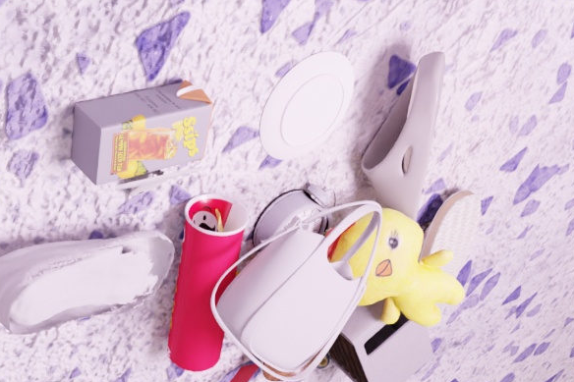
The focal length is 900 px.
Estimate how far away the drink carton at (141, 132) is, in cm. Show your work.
Edges: (70, 149), (212, 118)
Physical span across the line of sight ≈ 13.6 cm
Span in pixels = √((212 − 70)² + (149 − 118)²) = 145 px
Depth = focal length × physical span ÷ span in pixels = 900 × 13.6 ÷ 145 = 84.4 cm
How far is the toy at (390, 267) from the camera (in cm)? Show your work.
Edges: (341, 234), (440, 320)
Physical span across the line of sight ≈ 16.6 cm
Span in pixels = √((440 − 341)² + (320 − 234)²) = 131 px
Depth = focal length × physical span ÷ span in pixels = 900 × 16.6 ÷ 131 = 114.0 cm
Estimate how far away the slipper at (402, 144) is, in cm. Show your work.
Edges: (434, 51), (406, 215)
Physical span across the line of sight ≈ 20.2 cm
Span in pixels = √((434 − 406)² + (215 − 51)²) = 166 px
Depth = focal length × physical span ÷ span in pixels = 900 × 20.2 ÷ 166 = 109.5 cm
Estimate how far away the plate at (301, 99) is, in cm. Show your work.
Edges: (345, 57), (267, 154)
Physical span across the line of sight ≈ 13.9 cm
Span in pixels = √((345 − 267)² + (154 − 57)²) = 124 px
Depth = focal length × physical span ÷ span in pixels = 900 × 13.9 ÷ 124 = 100.9 cm
